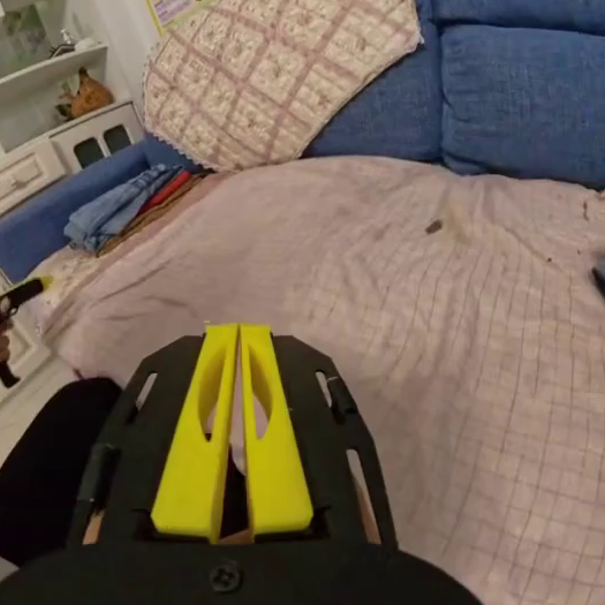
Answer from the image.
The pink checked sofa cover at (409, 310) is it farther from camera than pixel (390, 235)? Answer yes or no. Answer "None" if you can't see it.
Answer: no
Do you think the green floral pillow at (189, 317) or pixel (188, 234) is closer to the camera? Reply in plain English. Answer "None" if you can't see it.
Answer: None
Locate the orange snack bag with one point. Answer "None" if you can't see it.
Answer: None
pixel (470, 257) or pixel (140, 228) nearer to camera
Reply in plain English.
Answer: Pixel (470, 257) is closer.
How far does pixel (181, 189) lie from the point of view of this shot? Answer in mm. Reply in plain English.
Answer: 1183 millimeters, roughly.
